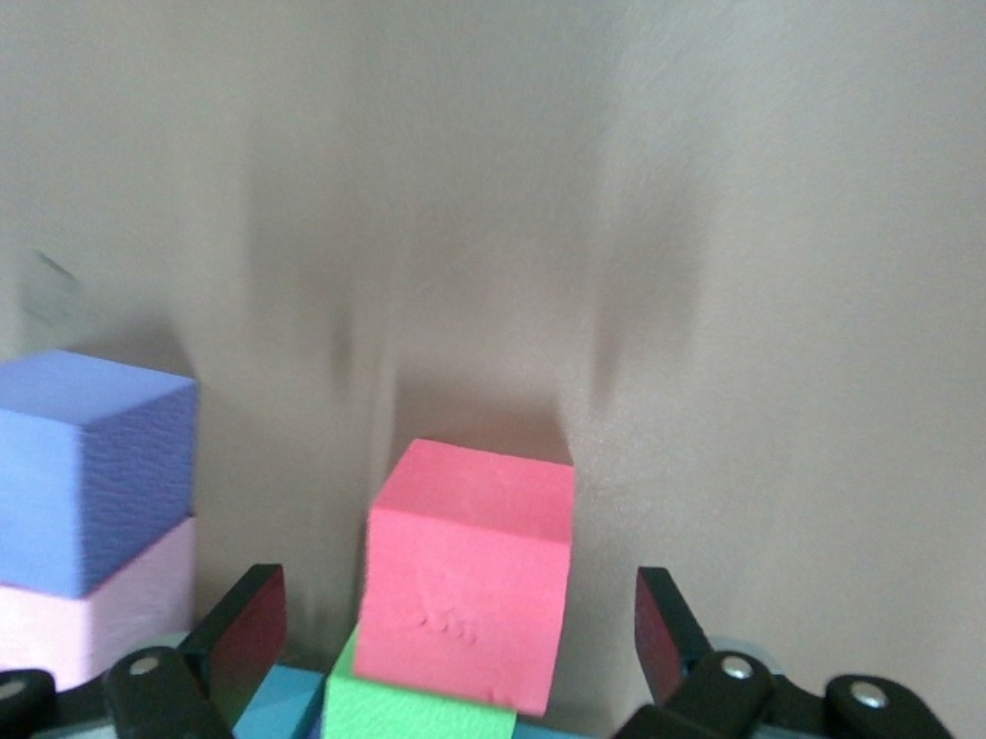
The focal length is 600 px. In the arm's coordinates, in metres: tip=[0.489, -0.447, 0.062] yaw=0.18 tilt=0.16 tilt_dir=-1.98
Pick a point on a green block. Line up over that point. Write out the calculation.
Green block: pixel (364, 708)
Spot straight below the gripper: (466, 580)
Offset right in the picture ≈ -0.034 m
Offset up in the picture ≈ -0.045 m
Picture right, in the arm's axes = (cos(yaw), sin(yaw)) = (cos(0.18), sin(0.18)) = (0.984, 0.179)
Picture up, in the arm's axes = (-sin(yaw), cos(yaw)) = (-0.179, 0.984)
Move = offset right × picture right + offset up × picture up = -0.034 × (0.984, 0.179) + (-0.045) × (-0.179, 0.984) = (-0.025, -0.050) m
Goal = tip + move = (0.489, -0.447) + (-0.025, -0.050) = (0.464, -0.497) m
Length of the move = √((-0.025)² + (-0.050)²) = 0.056 m
Lined up before the move (within 0.02 m)? 0.056 ≥ 0.02, so no
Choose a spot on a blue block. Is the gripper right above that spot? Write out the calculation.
Blue block: pixel (97, 431)
Spot straight below the gripper: (466, 580)
Offset right in the picture ≈ -0.115 m
Offset up in the picture ≈ 0.042 m
Picture right, in the arm's axes = (cos(yaw), sin(yaw)) = (cos(0.18), sin(0.18)) = (0.984, 0.179)
Picture up, in the arm's axes = (-sin(yaw), cos(yaw)) = (-0.179, 0.984)
Move = offset right × picture right + offset up × picture up = -0.115 × (0.984, 0.179) + 0.042 × (-0.179, 0.984) = (-0.121, 0.021) m
Goal = tip + move = (0.489, -0.447) + (-0.121, 0.021) = (0.368, -0.426) m
Length of the move = √((-0.121)² + 0.021²) = 0.123 m
Lined up (within 0.02 m)? 0.123 ≥ 0.02, so no
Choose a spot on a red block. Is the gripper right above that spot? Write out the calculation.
Red block: pixel (470, 527)
Spot straight below the gripper: (466, 580)
Offset right in the picture ≈ 0.001 m
Offset up in the picture ≈ 0.017 m
Picture right, in the arm's axes = (cos(yaw), sin(yaw)) = (cos(0.18), sin(0.18)) = (0.984, 0.179)
Picture up, in the arm's axes = (-sin(yaw), cos(yaw)) = (-0.179, 0.984)
Move = offset right × picture right + offset up × picture up = 0.001 × (0.984, 0.179) + 0.017 × (-0.179, 0.984) = (-0.002, 0.017) m
Goal = tip + move = (0.489, -0.447) + (-0.002, 0.017) = (0.487, -0.430) m
Length of the move = √((-0.002)² + 0.017²) = 0.017 m
Lined up (within 0.02 m)? 0.017 < 0.02, so yes
